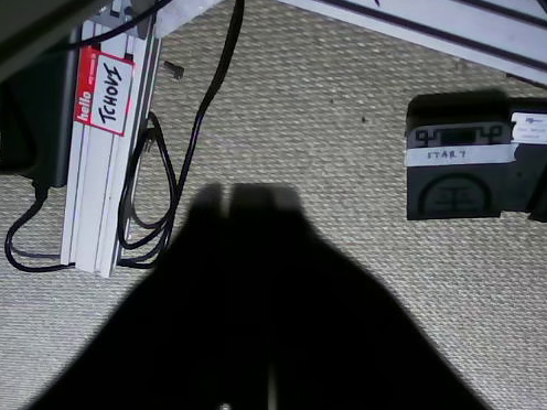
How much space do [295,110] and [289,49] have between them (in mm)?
68

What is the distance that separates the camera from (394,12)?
496 mm

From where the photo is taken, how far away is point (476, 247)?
29.49 inches

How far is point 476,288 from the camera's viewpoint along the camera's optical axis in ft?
2.555

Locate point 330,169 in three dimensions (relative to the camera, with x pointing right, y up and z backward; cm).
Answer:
(6.7, 4.1, -72.2)

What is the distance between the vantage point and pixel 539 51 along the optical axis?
488 millimetres

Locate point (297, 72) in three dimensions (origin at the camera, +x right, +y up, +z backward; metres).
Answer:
(0.025, 0.142, -0.671)

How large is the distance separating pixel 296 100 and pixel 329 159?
80 millimetres

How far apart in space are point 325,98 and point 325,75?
26 millimetres

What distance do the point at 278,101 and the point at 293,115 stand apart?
23 millimetres

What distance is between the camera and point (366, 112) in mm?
683

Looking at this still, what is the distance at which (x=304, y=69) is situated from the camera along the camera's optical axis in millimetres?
668

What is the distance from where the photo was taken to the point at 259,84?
68.3cm

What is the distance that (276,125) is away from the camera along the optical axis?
70.4 centimetres

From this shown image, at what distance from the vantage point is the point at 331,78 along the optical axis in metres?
0.670

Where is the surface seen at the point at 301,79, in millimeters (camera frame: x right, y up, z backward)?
(30, 134, -674)
